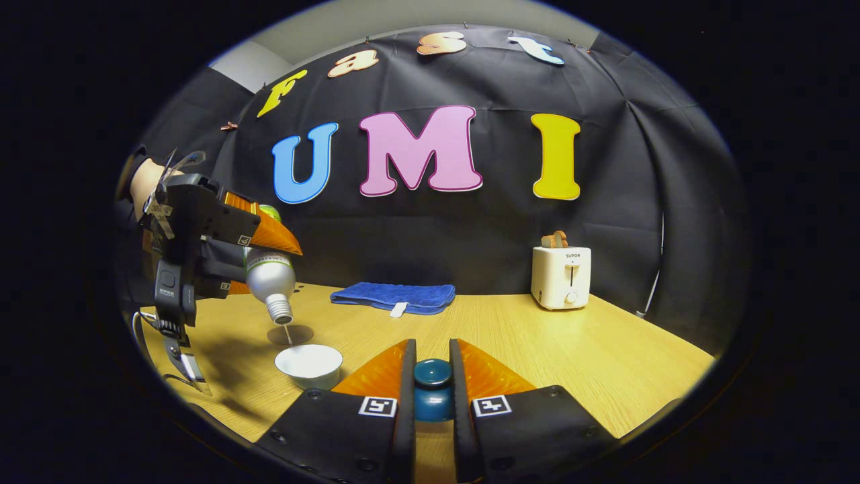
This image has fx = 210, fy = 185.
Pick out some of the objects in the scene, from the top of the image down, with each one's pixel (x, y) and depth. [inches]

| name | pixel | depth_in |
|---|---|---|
| pink letter M | [445, 134] | 21.5 |
| yellow letter I | [556, 181] | 20.5 |
| blue letter U | [286, 188] | 26.1 |
| bread slice | [557, 239] | 19.9 |
| white toaster | [560, 277] | 16.5 |
| blue towel | [420, 300] | 21.4 |
| white bowl | [310, 366] | 7.2 |

